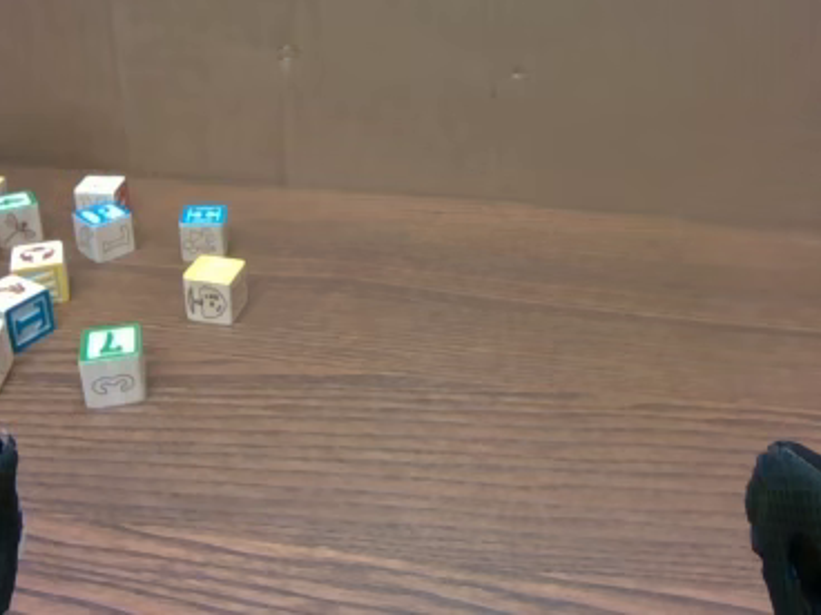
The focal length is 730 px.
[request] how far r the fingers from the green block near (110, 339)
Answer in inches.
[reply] about 12.8 inches
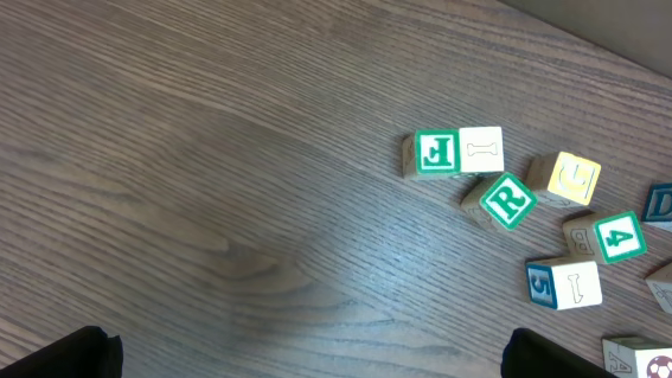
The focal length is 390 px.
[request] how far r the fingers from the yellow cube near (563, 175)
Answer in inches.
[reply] about 9.9 inches
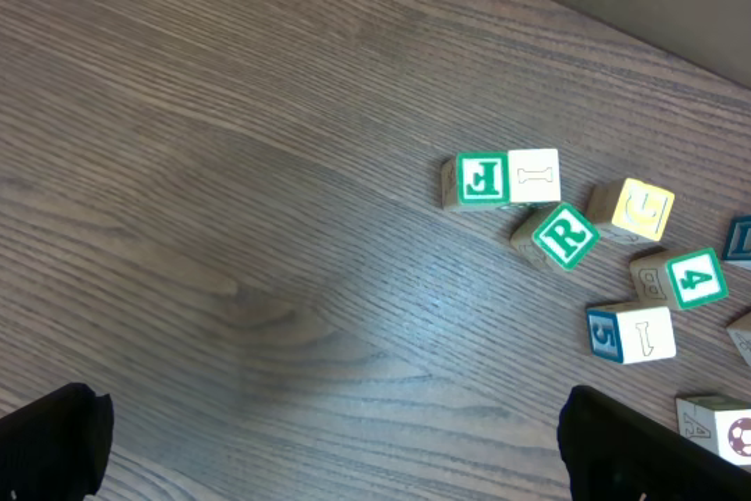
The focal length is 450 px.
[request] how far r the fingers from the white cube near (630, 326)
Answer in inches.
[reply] about 9.4 inches
